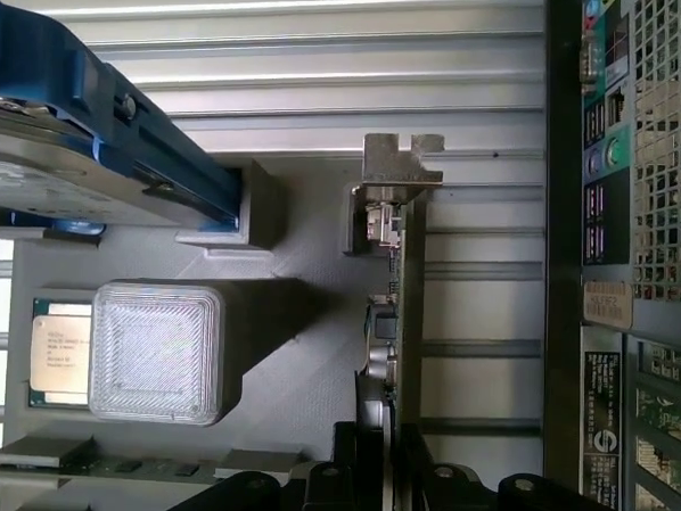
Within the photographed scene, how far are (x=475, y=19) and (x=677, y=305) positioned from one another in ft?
0.565

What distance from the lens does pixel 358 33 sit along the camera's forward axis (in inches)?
9.46

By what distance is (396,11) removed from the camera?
239mm

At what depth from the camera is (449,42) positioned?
9.29 inches

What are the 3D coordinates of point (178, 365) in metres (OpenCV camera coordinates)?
(-0.032, 0.022, 0.087)

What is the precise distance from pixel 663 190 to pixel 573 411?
0.108 m

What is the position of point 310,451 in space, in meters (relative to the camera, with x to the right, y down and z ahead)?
(-0.015, 0.099, 0.223)

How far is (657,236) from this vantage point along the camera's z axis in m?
0.153

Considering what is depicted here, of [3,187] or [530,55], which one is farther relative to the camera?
[530,55]

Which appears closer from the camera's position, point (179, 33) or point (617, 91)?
point (617, 91)

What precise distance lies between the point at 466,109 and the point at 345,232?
100 millimetres

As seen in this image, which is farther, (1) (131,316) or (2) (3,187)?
(2) (3,187)

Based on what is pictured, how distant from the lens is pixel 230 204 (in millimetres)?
188

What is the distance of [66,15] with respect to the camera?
0.834ft

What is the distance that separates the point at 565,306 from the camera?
20.6cm

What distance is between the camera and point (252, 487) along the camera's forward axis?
0.293ft

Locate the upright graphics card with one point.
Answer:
(410, 294)

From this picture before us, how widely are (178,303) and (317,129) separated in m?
0.170
